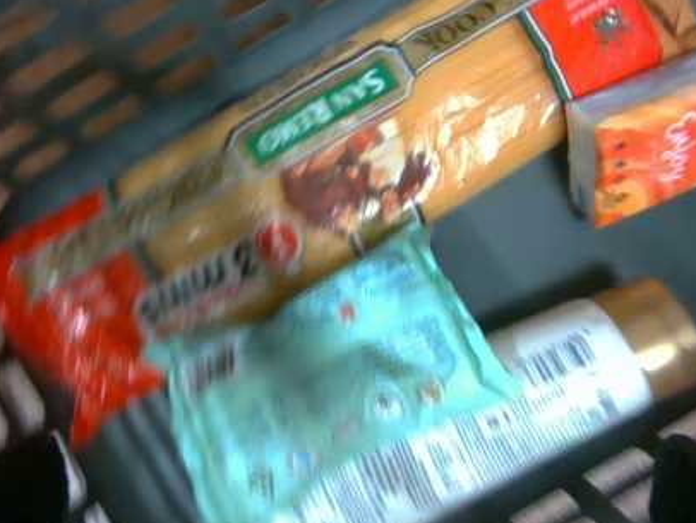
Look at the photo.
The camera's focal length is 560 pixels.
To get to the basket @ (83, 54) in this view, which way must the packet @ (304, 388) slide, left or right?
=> Left
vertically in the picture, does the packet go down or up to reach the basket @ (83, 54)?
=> Up
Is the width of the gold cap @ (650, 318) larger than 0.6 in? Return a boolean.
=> True
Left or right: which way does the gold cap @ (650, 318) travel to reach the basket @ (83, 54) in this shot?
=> Left
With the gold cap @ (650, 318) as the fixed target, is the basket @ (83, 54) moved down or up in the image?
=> Down
